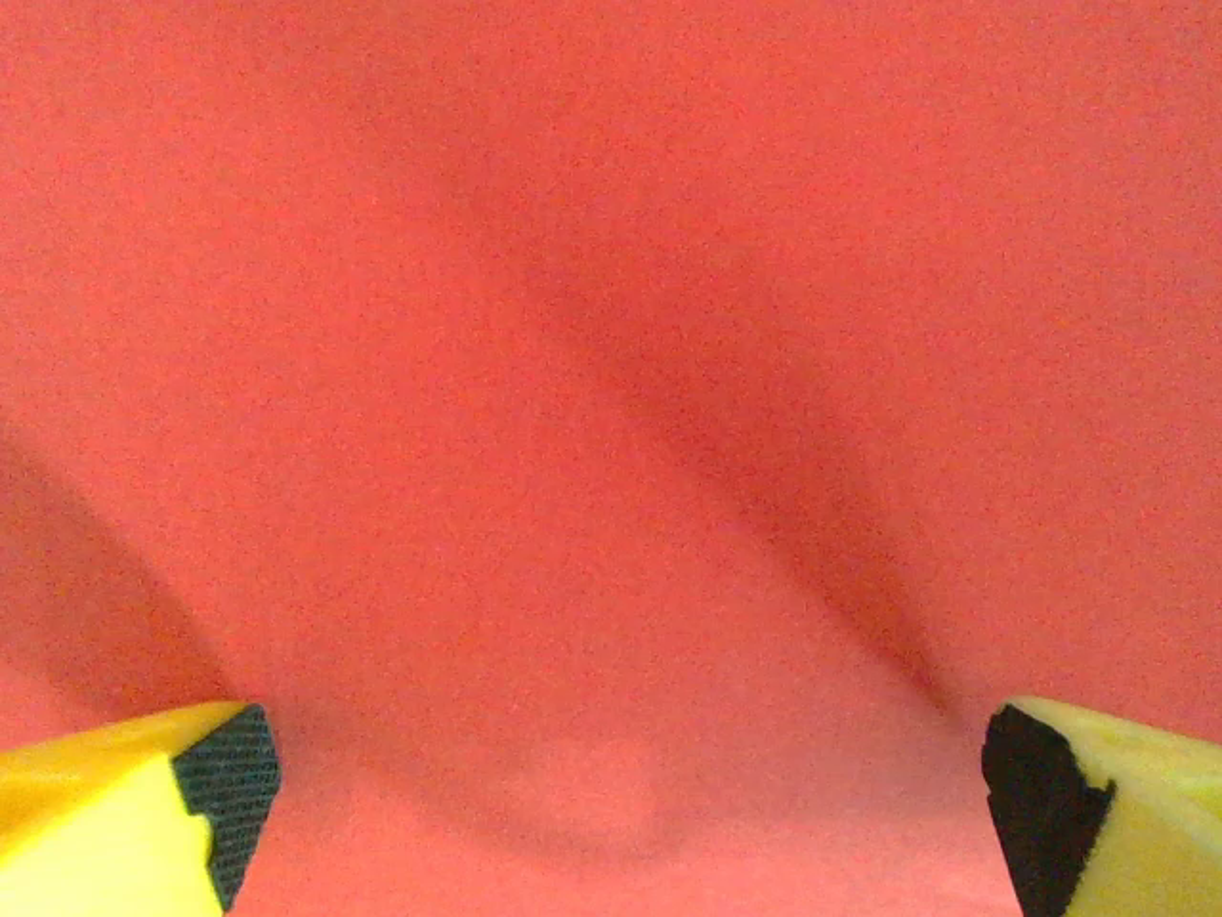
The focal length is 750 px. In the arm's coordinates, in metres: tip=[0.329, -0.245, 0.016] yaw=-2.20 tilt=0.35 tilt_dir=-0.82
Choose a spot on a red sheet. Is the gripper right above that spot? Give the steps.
Red sheet: pixel (621, 411)
Spot straight below the gripper: (609, 719)
Gap right in the picture ≈ 0.002 m
Gap up in the picture ≈ 0.041 m
Picture right, in the arm's axes = (cos(yaw), sin(yaw)) = (cos(-2.20), sin(-2.20)) = (-0.589, -0.808)
Picture up, in the arm's axes = (-sin(yaw), cos(yaw)) = (0.808, -0.589)
Move = gap right · picture right + gap up · picture up = 0.002 · (-0.589, -0.808) + 0.041 · (0.808, -0.589) = (0.032, -0.026) m
Goal = tip + move = (0.329, -0.245) + (0.032, -0.026) = (0.361, -0.271) m
Length of the move = √(0.032² + (-0.026)²) = 0.041 m
Lined up (within 0.02 m)? 0.041 ≥ 0.02, so no
